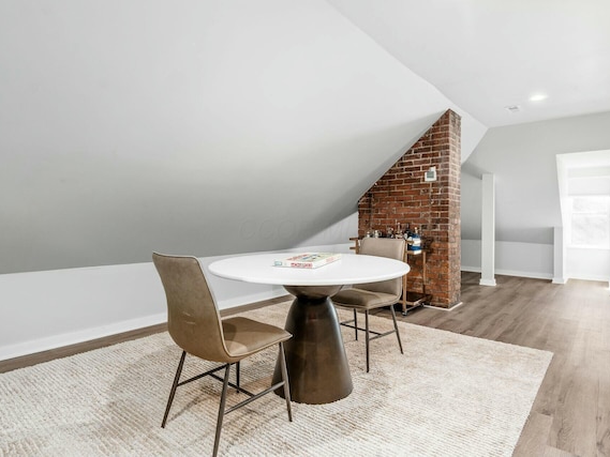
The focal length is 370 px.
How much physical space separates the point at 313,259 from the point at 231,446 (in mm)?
1053

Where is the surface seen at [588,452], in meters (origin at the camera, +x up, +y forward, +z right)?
(-1.06, 1.73, 1.34)

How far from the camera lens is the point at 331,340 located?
2189mm

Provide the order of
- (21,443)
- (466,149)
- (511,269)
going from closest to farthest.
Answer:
1. (21,443)
2. (466,149)
3. (511,269)

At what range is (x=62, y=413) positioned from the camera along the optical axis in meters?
2.03

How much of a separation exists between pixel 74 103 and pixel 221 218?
74.1 inches

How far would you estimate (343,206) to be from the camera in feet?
16.3

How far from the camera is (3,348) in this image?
285cm

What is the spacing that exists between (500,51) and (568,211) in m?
5.10

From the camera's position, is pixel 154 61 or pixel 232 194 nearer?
pixel 154 61

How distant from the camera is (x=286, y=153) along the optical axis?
129 inches

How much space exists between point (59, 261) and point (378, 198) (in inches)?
141

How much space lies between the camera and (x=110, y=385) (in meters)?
2.36

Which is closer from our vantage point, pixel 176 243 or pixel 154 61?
pixel 154 61

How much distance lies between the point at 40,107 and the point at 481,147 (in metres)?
5.44

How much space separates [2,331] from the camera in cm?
285

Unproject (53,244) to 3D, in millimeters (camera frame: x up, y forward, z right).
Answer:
(-124, 2847, -1953)

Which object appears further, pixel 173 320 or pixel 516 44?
pixel 516 44

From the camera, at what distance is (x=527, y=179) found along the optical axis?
5.59m

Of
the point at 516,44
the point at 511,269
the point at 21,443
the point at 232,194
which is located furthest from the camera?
the point at 511,269

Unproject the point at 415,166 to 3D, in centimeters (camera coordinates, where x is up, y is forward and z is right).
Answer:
(76, 448, 136)

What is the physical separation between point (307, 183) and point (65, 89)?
2.40 meters

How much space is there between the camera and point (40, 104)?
188 cm
